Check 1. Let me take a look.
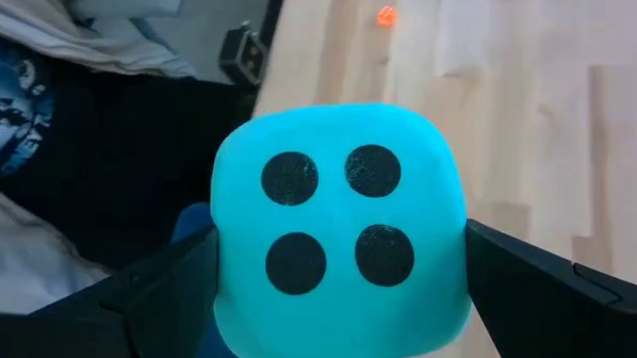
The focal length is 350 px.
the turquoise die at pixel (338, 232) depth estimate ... 3.9 inches
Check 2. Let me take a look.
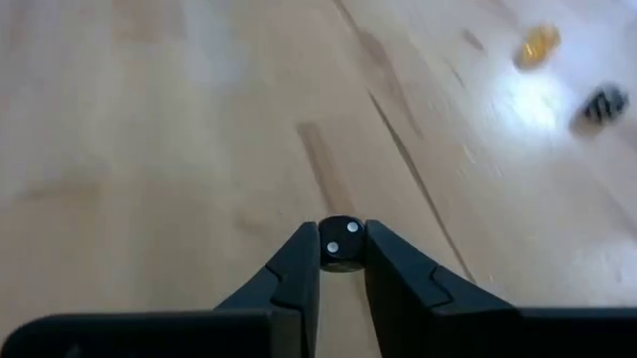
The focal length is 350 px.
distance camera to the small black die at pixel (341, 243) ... 4.0 inches
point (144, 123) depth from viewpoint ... 6.5 inches
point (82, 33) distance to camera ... 7.8 inches
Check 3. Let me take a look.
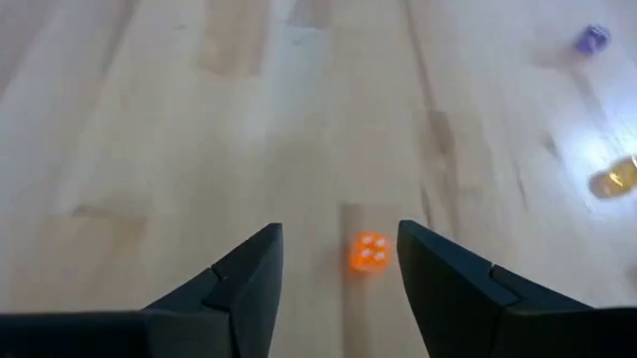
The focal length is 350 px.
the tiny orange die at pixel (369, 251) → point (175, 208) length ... 3.6 inches
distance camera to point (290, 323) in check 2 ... 2.0 inches
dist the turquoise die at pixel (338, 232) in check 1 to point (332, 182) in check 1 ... 0.6 inches
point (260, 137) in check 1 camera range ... 4.2 inches
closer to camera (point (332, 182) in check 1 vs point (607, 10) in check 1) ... point (332, 182) in check 1
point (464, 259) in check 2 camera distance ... 5.4 inches
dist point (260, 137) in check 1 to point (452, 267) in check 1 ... 2.7 inches
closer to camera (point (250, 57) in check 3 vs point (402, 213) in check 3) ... point (402, 213) in check 3
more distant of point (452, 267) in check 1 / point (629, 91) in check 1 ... point (629, 91) in check 1
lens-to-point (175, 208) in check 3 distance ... 6.3 inches
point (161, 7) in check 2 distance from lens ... 8.5 inches
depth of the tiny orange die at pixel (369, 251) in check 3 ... 6.0 inches
